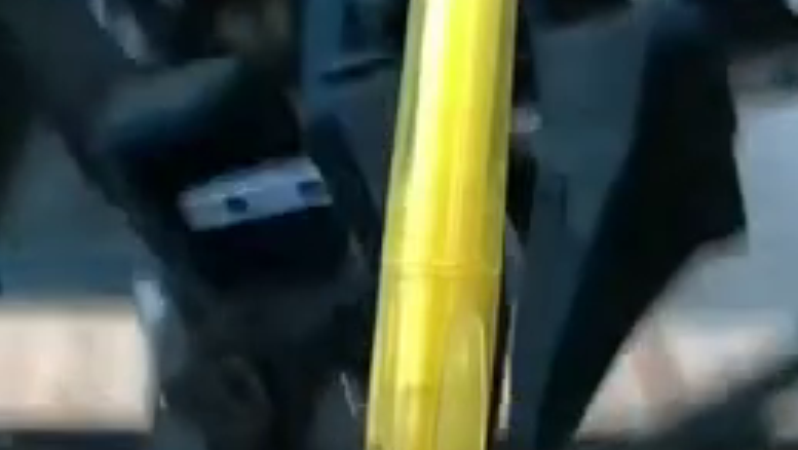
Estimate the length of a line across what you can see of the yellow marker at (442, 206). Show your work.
Actual size ≈ 1.0 cm
Opposite edges: (389, 202), (503, 212)
Size in pixels = sqrt((503 - 389)^2 + (212 - 202)^2) = 114 px
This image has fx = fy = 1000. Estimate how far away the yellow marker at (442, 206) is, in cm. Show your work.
Distance = focal length * actual size / size in pixels = 1000 * 1.0 / 114 = 8.8 cm
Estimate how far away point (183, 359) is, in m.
0.437
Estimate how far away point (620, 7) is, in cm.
17.2
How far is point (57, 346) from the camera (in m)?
0.587
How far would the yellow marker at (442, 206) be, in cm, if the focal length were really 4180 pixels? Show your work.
Distance = focal length * actual size / size in pixels = 4180 * 1.0 / 114 = 36.7 cm
